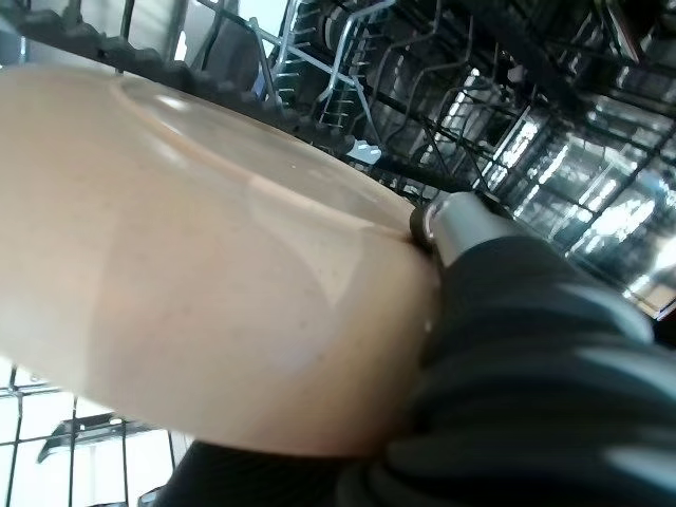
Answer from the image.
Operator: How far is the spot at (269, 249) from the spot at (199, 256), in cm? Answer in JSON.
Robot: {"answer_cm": 1.5}
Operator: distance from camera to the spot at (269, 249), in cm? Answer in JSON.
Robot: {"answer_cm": 7.3}
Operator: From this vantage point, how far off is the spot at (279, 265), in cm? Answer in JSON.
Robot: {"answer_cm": 7.2}
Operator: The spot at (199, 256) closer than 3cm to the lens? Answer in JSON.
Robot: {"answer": false}
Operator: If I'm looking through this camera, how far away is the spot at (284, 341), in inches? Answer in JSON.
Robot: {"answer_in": 2.7}
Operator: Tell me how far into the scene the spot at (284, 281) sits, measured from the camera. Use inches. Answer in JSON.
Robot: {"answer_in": 2.8}
